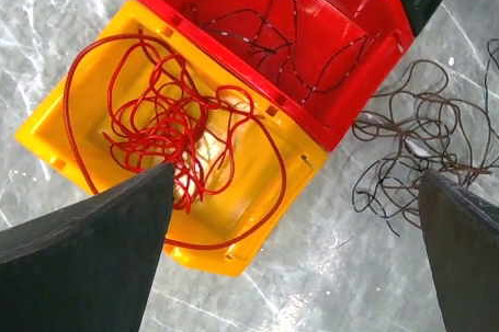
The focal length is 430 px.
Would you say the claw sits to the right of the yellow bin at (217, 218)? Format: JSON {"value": true}
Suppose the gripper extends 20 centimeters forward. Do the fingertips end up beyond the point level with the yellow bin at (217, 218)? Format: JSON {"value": true}
